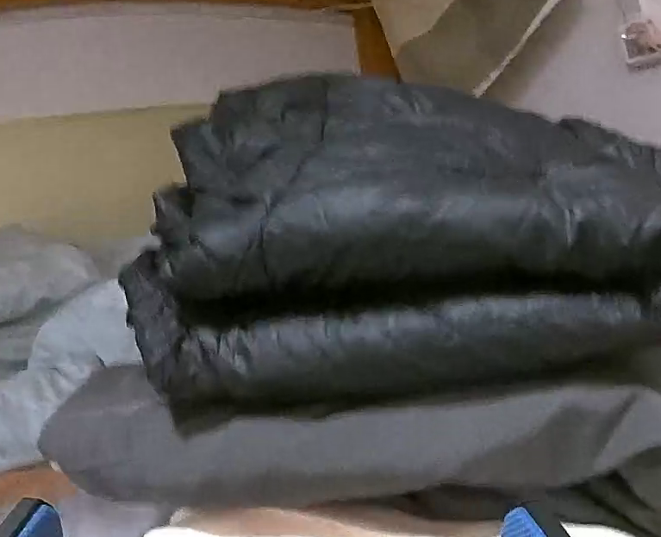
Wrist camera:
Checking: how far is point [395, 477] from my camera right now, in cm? 19.3 centimeters
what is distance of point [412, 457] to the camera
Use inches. 7.6 inches
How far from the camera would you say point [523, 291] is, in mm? 194 millimeters
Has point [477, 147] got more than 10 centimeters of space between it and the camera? yes
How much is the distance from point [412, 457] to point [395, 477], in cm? 1.0 centimeters
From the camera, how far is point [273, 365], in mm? 207 millimeters
